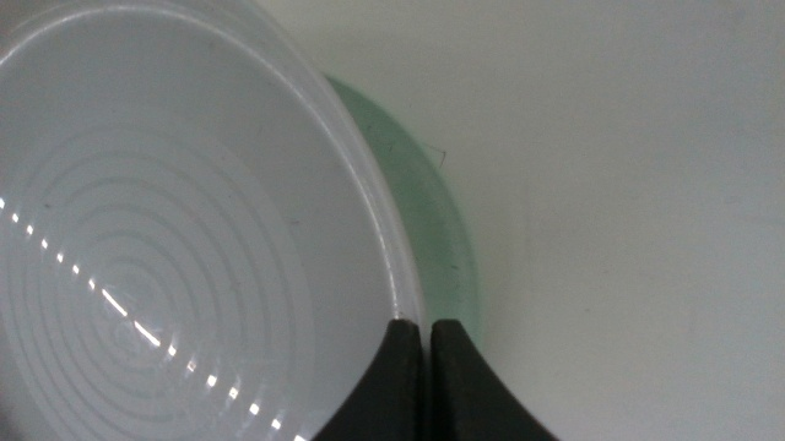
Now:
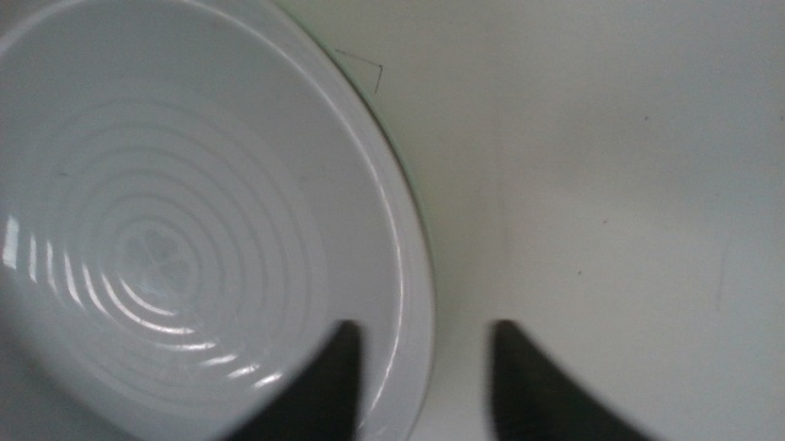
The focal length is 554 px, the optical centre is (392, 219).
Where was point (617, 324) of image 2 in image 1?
[619, 357]
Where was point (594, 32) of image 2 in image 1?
[604, 131]
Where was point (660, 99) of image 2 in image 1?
[652, 182]
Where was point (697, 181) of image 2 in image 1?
[681, 245]
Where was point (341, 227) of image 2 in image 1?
[400, 267]
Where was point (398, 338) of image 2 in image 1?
hidden
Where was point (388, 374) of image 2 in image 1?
hidden
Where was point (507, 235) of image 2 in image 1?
[533, 280]
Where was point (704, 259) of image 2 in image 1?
[687, 306]
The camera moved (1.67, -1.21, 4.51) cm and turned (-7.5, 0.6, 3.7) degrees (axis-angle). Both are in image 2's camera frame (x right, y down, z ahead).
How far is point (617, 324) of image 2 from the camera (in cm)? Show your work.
Same point in image 1: (619, 357)
Lens distortion: small
With the camera's turn undone = (619, 357) rotated by (7.5, -0.6, -3.7) degrees = (613, 267)
Shift in y = 267 − 324 = -57 px
Pixels from centre = 267 − 219 = 48 px
Depth = (focal length × move down − pixels from centre × move ahead) / shift = (554 × (-1.21) − 48 × 4.51) / (-57) = (-670.34 − 216.48) / (-57) = -886.82 / (-57) = 15.6 cm
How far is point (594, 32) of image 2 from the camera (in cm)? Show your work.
Same point in image 1: (604, 131)
Lens distortion: small
With the camera's turn undone = (604, 131) rotated by (7.5, -0.6, -3.7) degrees = (595, 41)
Shift in y = 41 − 32 = 9 px, too small to triangulate
Estimated depth ≈ 13.8 cm
